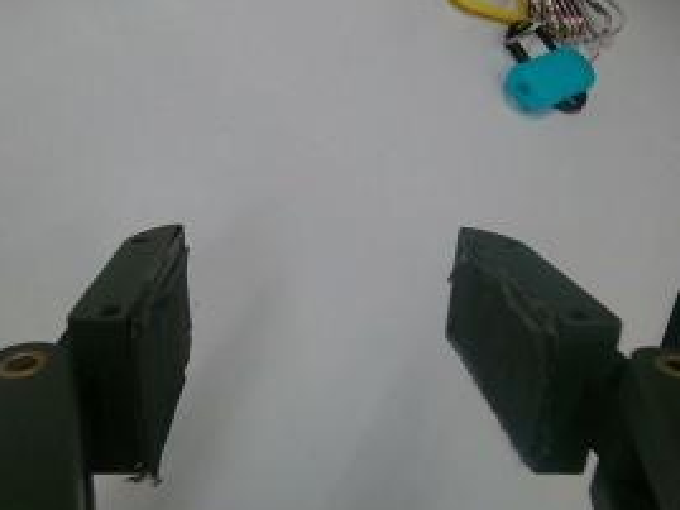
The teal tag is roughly 0.8 in across.
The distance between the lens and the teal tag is 8.7 in.
